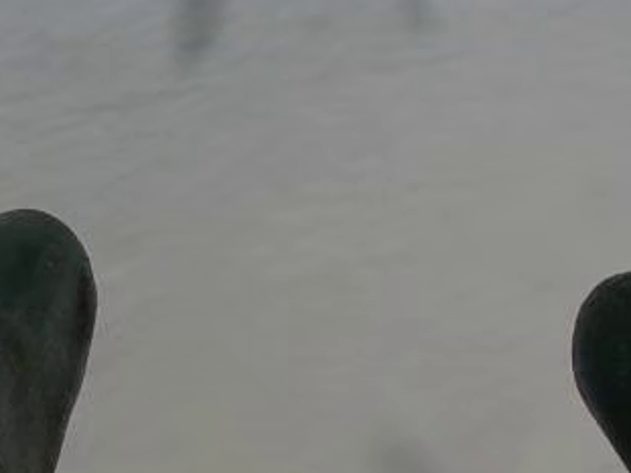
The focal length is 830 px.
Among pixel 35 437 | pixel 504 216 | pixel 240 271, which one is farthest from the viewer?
pixel 504 216

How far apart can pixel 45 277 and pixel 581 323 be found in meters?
0.066

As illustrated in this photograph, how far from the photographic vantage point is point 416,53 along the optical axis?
0.200m

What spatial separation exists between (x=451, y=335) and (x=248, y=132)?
0.124 m

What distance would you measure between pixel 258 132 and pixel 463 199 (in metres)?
0.076

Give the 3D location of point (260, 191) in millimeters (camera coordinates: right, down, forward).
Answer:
(-14, -11, 204)

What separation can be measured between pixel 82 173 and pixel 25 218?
0.269 ft

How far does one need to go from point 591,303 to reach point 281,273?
12.8 cm

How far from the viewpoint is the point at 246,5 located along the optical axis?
17.0cm

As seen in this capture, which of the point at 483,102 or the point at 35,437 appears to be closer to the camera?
the point at 35,437

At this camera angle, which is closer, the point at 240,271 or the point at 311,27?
the point at 311,27

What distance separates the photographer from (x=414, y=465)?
32.5 cm

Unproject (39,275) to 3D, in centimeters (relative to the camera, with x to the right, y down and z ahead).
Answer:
(-2.9, 0.4, 8.7)

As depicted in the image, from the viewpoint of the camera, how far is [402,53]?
0.649 ft

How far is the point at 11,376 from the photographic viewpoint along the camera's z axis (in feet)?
0.238

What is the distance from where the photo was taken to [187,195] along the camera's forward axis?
0.194 m

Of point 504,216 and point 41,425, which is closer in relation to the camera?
point 41,425

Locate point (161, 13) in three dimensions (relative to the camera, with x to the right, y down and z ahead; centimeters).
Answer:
(-3.0, -4.4, 16.2)

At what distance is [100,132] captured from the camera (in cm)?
17.3

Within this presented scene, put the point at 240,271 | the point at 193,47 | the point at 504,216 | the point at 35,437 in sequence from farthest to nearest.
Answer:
the point at 504,216 → the point at 240,271 → the point at 193,47 → the point at 35,437

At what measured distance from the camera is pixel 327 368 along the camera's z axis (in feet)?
0.854

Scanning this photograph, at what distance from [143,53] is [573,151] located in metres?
0.142

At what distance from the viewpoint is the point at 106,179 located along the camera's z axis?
0.593 ft
